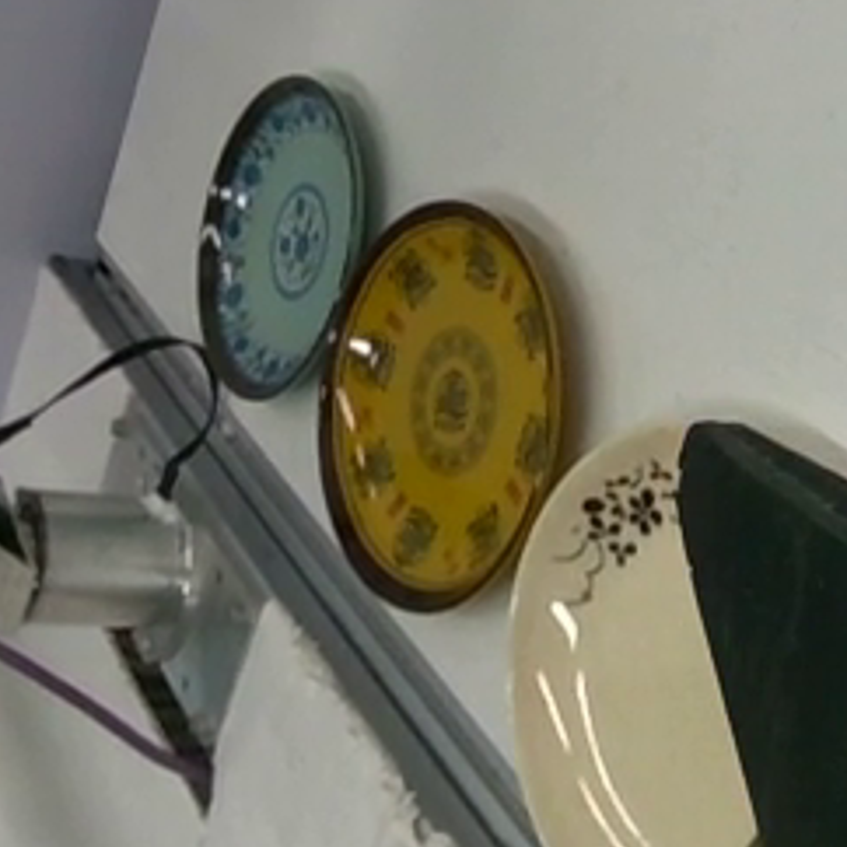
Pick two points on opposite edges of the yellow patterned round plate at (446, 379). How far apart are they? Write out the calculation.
True size ≈ 14.7 cm
Edge pixels: (441, 204), (441, 607)
Size in the image = 607 - 204 = 403 px
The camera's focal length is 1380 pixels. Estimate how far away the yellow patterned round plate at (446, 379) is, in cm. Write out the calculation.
Distance from the camera = focal length × true size / size in the image = 1380 × 14.7 / 403 = 50.3 cm
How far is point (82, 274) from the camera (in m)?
0.912
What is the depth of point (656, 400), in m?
0.426
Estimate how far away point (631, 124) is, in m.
0.455
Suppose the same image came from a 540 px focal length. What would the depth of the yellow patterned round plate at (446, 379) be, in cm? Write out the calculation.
Distance from the camera = focal length × true size / size in the image = 540 × 14.7 / 403 = 19.7 cm
